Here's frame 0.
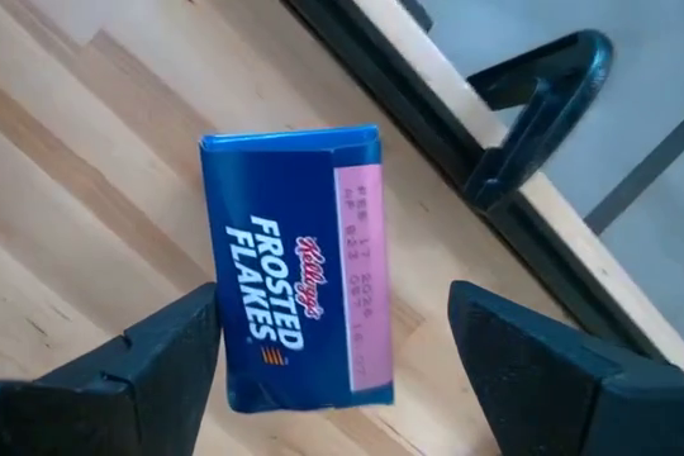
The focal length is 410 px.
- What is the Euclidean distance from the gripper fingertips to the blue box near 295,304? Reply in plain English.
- I estimate 1.7 cm.
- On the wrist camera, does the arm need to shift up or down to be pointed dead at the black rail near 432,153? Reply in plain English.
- Should be up.
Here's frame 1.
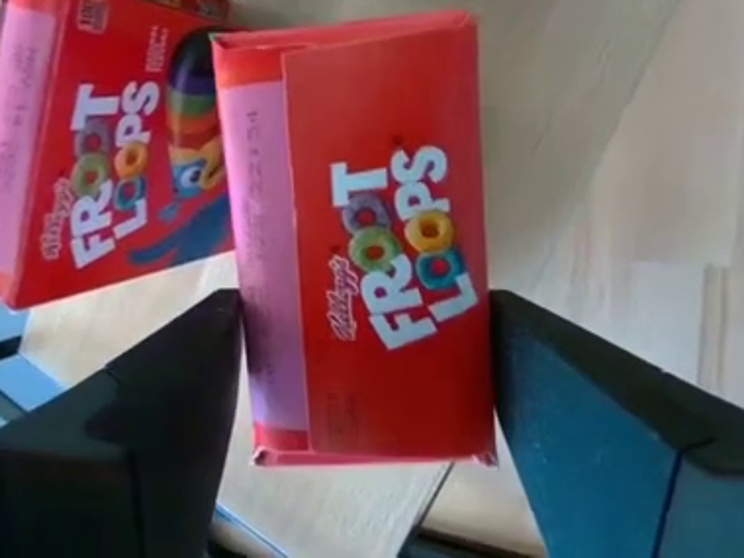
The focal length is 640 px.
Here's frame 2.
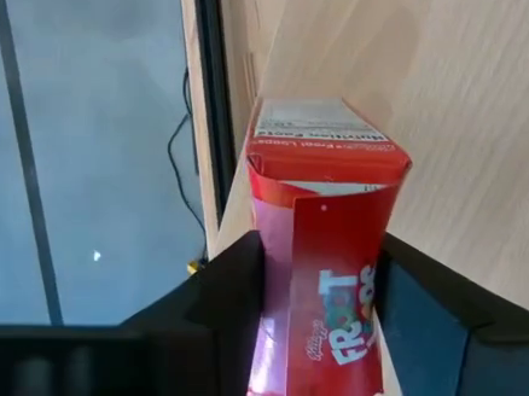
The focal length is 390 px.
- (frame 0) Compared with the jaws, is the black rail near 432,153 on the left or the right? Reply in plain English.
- Right, no doubt.
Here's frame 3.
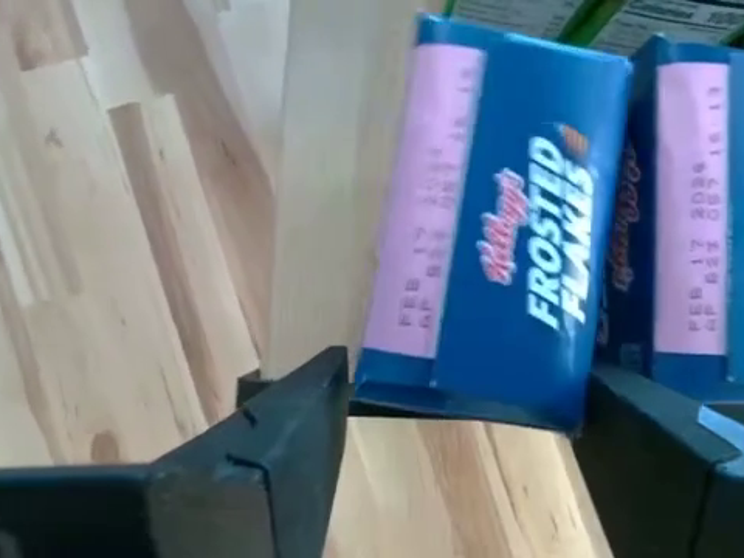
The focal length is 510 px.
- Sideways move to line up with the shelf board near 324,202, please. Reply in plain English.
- About 4.7 cm left, I think.
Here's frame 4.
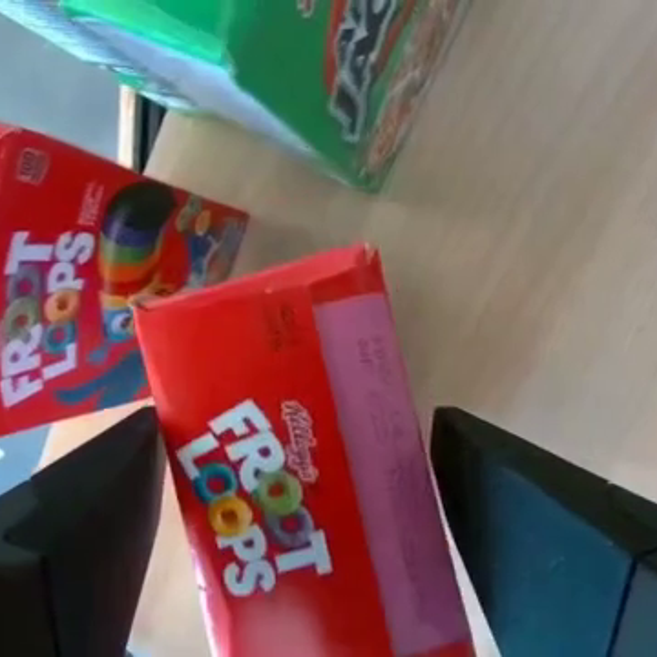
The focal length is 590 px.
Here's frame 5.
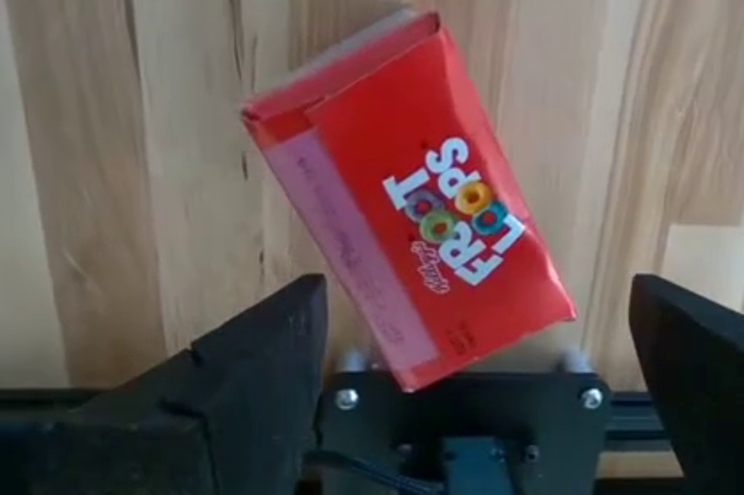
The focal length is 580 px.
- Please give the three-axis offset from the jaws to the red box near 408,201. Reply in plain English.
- 1.5 cm left, 1.7 cm up and 0.8 cm forward, relative to the hand.
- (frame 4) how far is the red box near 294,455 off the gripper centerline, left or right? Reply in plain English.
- For the red box near 294,455: 0.4 cm left.
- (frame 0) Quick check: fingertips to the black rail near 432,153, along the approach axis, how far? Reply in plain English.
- Around 11.2 cm to go.
